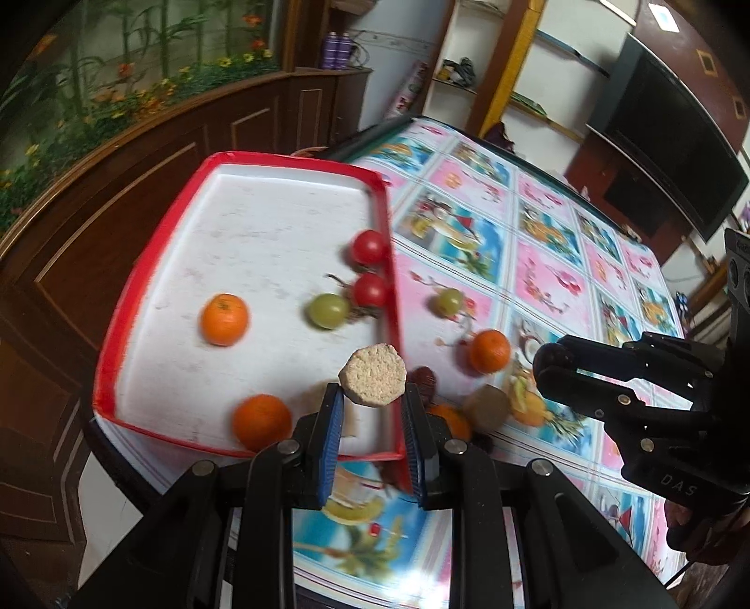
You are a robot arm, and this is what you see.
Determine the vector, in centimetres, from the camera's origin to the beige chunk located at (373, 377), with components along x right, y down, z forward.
(0.1, 2.4, 11.3)
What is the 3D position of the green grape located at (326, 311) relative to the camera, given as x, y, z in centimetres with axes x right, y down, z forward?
(-3.1, -0.4, 19.5)
